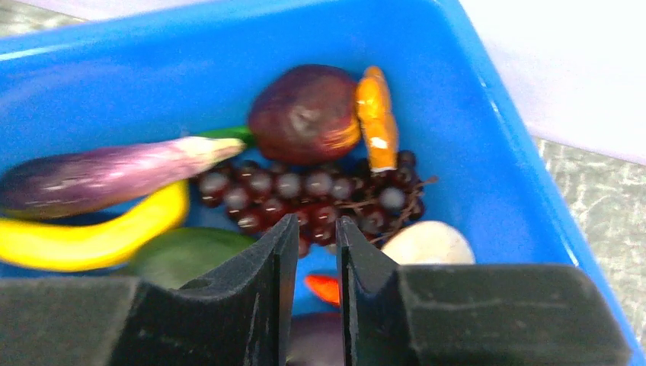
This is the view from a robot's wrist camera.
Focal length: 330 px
Along the viewing direction, how far away is the smooth green fruit at <187, 251>?
[A] 1.4in
[B] 2.5in
[C] 8.5in
[D] 4.6in
[C] 8.5in
how far till the fingertips are even with the purple eggplant at <68, 184>
[A] 2.1in
[B] 3.3in
[A] 2.1in
sideways offset the purple eggplant at <68, 184> vs gripper
[A] left by 6.5in
[B] right by 6.5in
[A] left by 6.5in
How far laterally do the gripper fingers have to travel to be aligned with the smooth green fruit at <187, 251>?
[A] left by 3.4in
[B] right by 3.4in
[A] left by 3.4in
